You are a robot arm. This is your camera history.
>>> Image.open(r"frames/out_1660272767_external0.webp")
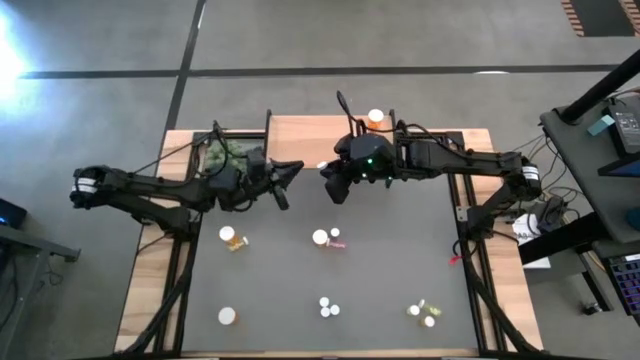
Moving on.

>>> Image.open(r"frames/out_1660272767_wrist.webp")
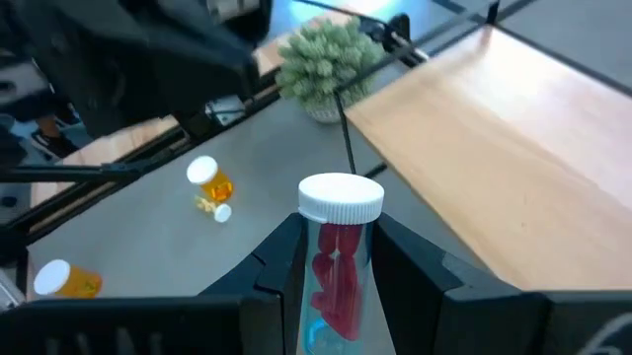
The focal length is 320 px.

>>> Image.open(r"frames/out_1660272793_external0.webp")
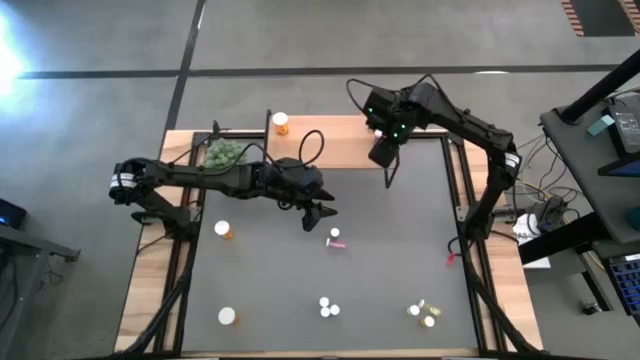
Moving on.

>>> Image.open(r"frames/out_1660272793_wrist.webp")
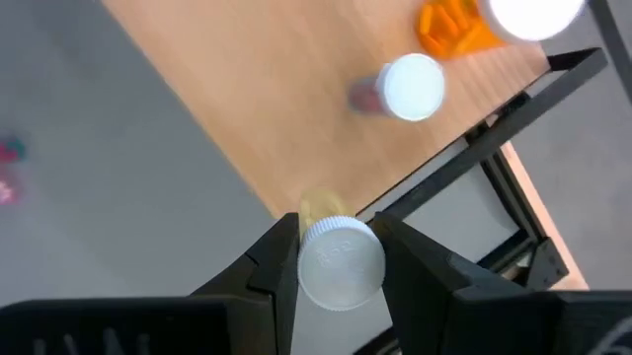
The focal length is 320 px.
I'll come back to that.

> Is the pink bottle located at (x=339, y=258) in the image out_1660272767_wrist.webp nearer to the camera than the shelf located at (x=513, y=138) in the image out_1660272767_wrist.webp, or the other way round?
The pink bottle
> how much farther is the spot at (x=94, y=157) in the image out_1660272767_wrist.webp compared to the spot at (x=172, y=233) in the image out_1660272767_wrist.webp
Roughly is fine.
Approx. 13 cm
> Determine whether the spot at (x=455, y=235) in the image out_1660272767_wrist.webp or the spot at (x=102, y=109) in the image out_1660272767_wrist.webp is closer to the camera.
The spot at (x=102, y=109) in the image out_1660272767_wrist.webp
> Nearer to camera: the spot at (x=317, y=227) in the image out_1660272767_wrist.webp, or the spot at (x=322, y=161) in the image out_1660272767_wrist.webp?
The spot at (x=317, y=227) in the image out_1660272767_wrist.webp
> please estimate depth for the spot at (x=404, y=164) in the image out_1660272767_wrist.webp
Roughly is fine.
Approx. 29 cm
